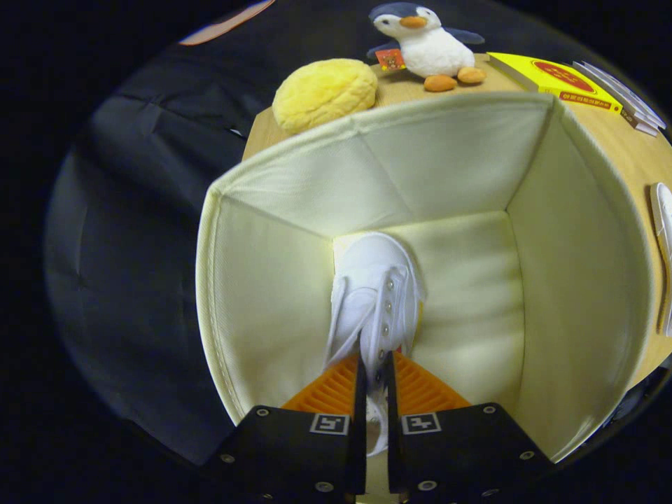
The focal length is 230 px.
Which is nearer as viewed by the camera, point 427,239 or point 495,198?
point 495,198

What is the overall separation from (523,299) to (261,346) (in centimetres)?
22.2

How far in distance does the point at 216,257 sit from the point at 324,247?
0.118m

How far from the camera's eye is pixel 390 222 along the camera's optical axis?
195 mm

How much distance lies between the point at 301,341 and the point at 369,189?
0.129m

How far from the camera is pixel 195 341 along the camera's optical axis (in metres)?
0.532

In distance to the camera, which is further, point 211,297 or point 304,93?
point 304,93

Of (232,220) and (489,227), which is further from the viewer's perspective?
(489,227)

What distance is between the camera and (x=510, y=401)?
0.142 m

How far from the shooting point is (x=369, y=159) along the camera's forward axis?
10.0 cm

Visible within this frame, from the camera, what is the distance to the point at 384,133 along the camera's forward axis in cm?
8.0

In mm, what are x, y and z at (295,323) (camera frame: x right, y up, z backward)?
(-31, -58, -158)

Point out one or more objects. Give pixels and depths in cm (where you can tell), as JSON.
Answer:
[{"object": "yellow flat box", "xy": [560, 80]}, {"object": "penguin plush", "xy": [427, 45]}, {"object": "yellow round plush", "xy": [325, 92], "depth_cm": 21.4}, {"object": "wooden table", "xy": [626, 154]}, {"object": "open cream fabric storage box", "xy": [269, 280], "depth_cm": 14.5}, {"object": "white shoe", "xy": [374, 294]}]

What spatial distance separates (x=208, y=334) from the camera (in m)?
0.099

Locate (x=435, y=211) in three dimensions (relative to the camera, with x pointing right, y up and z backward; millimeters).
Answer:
(81, 40, -174)

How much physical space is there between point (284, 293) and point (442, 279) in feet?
0.466

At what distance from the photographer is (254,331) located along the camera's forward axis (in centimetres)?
12.3

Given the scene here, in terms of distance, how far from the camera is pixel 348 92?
219 mm
